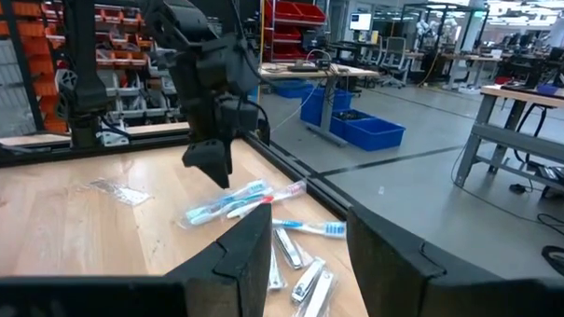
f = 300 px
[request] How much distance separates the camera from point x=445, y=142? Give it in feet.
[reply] 11.3
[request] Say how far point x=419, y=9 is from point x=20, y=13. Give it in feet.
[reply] 18.3
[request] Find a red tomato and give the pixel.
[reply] red tomato not found
